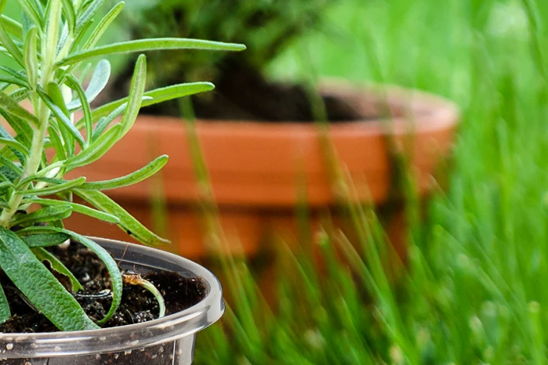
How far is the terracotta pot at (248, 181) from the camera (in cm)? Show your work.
Endpoints: (83, 171), (457, 125)
Physical size ≈ 12.0 cm
Size in pixels = √((457 − 83)² + (171 − 125)²) = 377 px
Focal length ≈ 4320 px
Distance = focal length × physical size ÷ size in pixels = 4320 × 12.0 ÷ 377 = 137.5 cm
